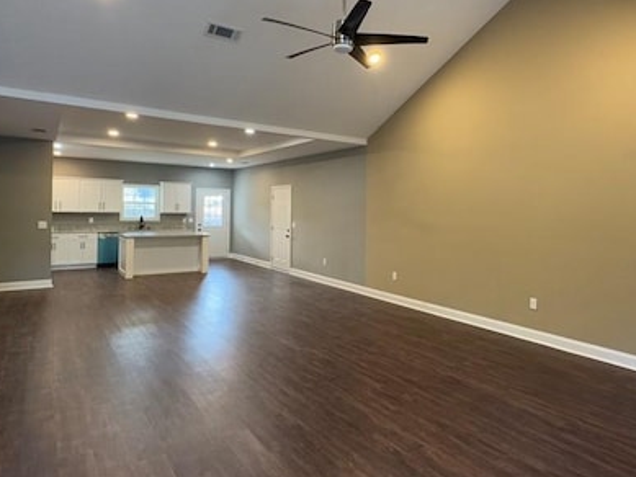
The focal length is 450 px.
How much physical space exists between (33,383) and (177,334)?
61.8 inches

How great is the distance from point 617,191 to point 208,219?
10.2 metres

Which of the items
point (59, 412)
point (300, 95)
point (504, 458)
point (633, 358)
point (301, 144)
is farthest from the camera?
point (301, 144)

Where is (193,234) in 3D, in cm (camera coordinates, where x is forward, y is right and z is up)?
(986, -263, 13)

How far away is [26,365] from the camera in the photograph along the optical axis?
14.1ft

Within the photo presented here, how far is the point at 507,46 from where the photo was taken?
5.08m

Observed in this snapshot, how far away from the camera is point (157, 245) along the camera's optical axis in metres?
9.61

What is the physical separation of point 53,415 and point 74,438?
1.43 ft

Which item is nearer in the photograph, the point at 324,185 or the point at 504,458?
the point at 504,458

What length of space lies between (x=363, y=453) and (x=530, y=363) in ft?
7.66

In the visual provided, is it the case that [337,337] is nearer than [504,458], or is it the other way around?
[504,458]

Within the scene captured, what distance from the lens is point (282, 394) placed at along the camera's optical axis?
3.65 meters

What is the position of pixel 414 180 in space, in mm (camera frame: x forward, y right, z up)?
(6557, 1432, 872)

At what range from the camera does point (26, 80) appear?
4878 millimetres

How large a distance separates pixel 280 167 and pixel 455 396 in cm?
762

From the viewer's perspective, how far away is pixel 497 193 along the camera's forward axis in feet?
17.4

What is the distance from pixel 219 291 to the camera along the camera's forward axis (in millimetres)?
7880

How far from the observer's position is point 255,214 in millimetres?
11531

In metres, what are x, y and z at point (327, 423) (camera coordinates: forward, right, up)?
(3.17, 0.08, -1.24)

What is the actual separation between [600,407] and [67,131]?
7982mm

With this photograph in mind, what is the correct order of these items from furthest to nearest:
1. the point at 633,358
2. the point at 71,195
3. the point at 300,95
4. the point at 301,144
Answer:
the point at 71,195 > the point at 301,144 > the point at 300,95 > the point at 633,358

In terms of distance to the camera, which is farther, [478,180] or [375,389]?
[478,180]

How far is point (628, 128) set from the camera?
13.3ft
